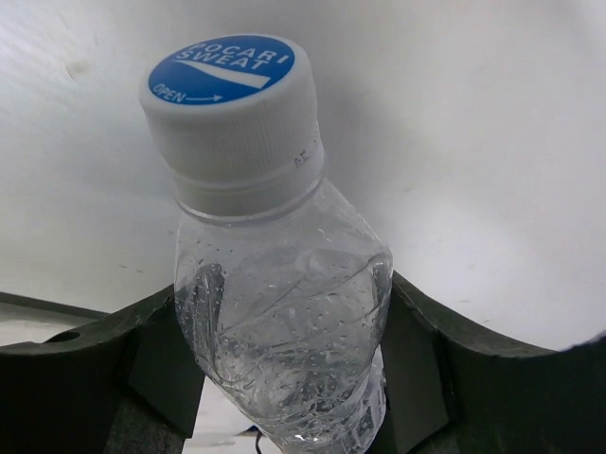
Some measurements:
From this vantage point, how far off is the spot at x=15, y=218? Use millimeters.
143 mm
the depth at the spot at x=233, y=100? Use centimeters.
9.2 cm
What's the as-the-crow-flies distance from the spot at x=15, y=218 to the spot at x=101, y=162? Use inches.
1.7 in
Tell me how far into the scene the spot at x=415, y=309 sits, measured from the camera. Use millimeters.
94 mm
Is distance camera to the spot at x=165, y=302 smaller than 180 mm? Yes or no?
Yes
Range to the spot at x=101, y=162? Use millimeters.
138 mm
